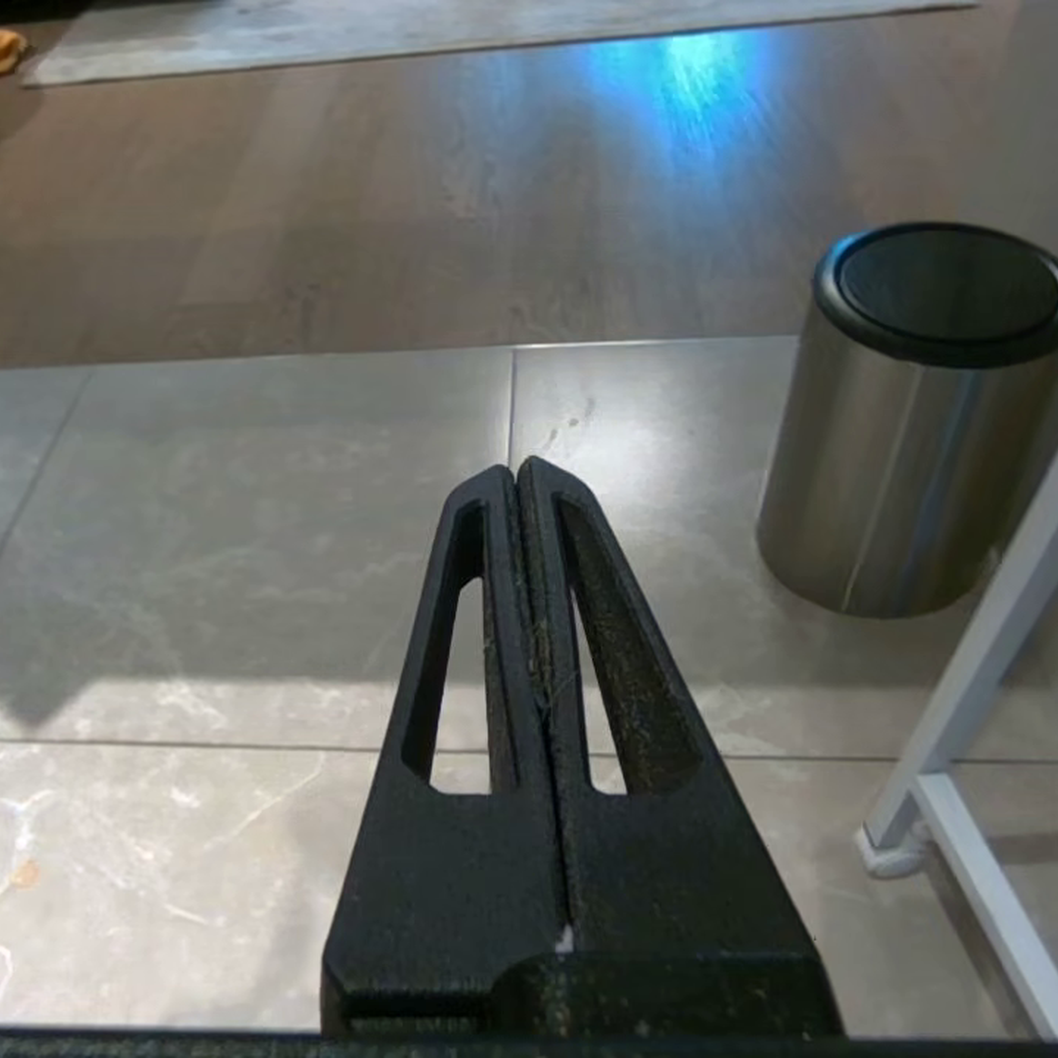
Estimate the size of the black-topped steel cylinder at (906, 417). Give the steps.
Physical size ≈ 35.9 cm
Opposite edges: (839, 611), (973, 227)
Size in pixels = √((973 − 839)² + (611 − 227)²) = 407 px
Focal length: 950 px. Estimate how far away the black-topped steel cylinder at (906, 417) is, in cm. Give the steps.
Distance from the camera = focal length × physical size ÷ size in pixels = 950 × 35.9 ÷ 407 = 83.8 cm
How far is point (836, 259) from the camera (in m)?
0.792
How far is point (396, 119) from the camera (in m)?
1.694
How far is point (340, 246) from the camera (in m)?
1.437
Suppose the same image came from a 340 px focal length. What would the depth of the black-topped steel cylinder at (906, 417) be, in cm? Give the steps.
Distance from the camera = focal length × physical size ÷ size in pixels = 340 × 35.9 ÷ 407 = 30.0 cm
